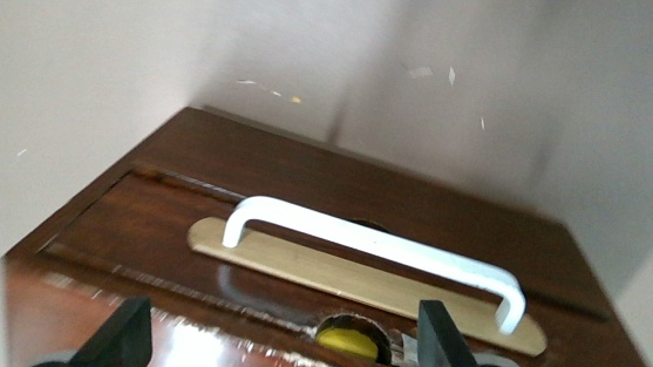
The gripper is lined up with the yellow block at (347, 339) once it moves 2.6 cm right and 3.8 cm down.
I need to move sideways to line up with the handle at (380, 244), and the move is 4.3 cm right.
Looking through the camera, the yellow block at (347, 339) is about 21.7 cm away.
The approach depth from the fingertips to the handle at (380, 244) is about 6.4 cm.
In the tool frame, the up-or-down offset from the tool line to the handle at (380, 244) is 0.4 cm up.
